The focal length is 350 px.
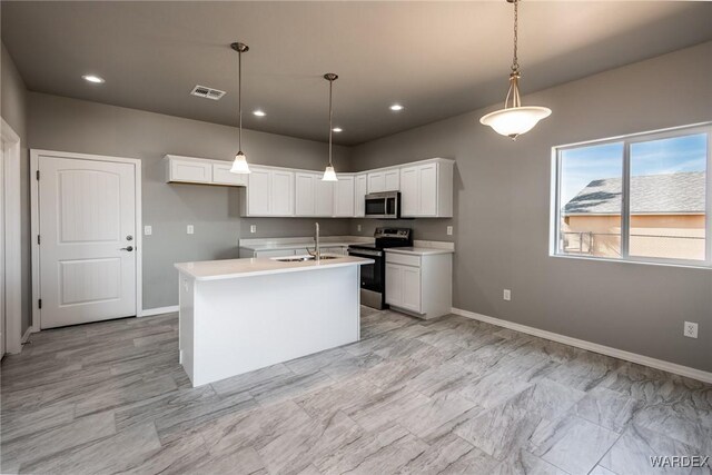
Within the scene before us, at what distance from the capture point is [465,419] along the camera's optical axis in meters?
2.29

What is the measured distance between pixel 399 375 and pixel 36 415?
2.56 meters

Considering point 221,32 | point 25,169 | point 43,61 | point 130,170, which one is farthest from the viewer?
point 130,170

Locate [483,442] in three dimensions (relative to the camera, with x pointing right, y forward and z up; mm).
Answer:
(756, 2068, -1215)

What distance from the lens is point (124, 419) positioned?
7.45 ft

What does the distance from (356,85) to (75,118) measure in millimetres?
3314

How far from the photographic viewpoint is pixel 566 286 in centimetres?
366

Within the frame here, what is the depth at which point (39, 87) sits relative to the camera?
3689 mm

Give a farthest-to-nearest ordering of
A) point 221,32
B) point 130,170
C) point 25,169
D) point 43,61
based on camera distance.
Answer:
point 130,170
point 25,169
point 43,61
point 221,32

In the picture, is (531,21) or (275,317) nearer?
(531,21)

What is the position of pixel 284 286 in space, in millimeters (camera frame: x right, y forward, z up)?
(-654, 3178, -446)

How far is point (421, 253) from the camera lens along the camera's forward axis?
445cm

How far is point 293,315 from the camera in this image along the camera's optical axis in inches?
128

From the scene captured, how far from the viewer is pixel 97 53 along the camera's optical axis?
9.69 ft

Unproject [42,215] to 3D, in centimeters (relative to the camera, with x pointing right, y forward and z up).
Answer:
(-351, 391, 25)

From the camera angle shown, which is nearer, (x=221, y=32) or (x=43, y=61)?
(x=221, y=32)

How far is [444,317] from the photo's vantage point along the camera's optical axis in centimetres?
462

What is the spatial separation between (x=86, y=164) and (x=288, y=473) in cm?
424

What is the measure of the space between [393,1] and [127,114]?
377 centimetres

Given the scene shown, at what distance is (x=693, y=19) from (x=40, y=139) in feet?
19.9

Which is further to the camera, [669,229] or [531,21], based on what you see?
[669,229]

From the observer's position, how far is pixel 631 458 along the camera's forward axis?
75.8 inches

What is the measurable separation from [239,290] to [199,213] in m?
2.51
